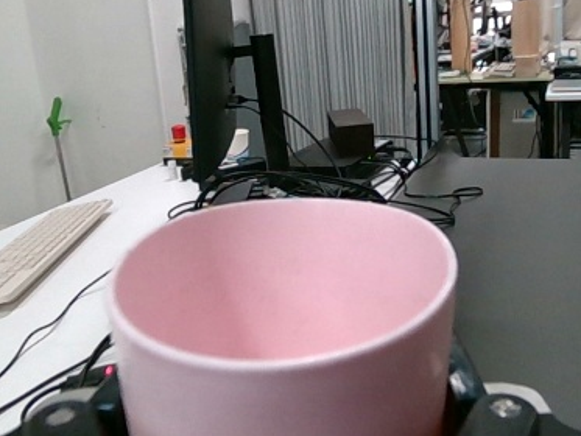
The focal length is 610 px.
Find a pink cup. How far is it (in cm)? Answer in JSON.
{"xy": [282, 326], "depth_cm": 15.8}
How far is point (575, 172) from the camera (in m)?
1.231
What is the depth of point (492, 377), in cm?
57.7
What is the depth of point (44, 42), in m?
2.525
